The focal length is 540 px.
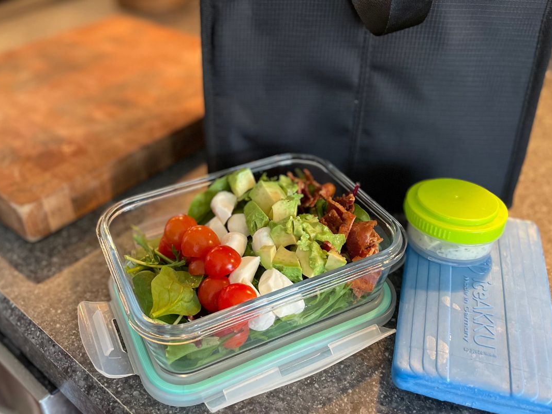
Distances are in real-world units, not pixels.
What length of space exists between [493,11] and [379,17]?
0.45 ft

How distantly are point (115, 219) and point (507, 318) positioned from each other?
0.51 m

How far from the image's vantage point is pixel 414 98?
672mm

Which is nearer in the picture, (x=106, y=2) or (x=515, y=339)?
(x=515, y=339)

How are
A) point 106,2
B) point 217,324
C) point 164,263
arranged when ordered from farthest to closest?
1. point 106,2
2. point 164,263
3. point 217,324

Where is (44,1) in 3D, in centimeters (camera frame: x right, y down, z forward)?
(-90, -79, 208)

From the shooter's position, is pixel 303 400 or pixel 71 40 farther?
pixel 71 40

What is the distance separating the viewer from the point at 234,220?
616 mm

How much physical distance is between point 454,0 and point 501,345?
374 millimetres

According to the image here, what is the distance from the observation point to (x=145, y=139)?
835 millimetres

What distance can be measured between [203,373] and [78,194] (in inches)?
13.7

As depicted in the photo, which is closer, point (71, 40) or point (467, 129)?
point (467, 129)

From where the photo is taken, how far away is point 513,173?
729 mm

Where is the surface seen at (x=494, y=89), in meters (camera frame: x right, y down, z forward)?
(0.27, -0.14, 0.66)

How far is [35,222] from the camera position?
714 mm

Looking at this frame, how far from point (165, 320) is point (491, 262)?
15.1 inches

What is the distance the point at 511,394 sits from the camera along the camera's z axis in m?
0.50

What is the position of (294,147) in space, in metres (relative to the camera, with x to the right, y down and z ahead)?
(0.02, -0.08, 0.74)

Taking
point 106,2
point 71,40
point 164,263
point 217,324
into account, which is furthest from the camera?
point 106,2

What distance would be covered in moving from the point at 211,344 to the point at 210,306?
38 millimetres

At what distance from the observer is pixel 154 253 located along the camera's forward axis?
61 cm

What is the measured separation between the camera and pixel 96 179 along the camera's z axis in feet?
2.51

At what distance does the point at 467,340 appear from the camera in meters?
0.55
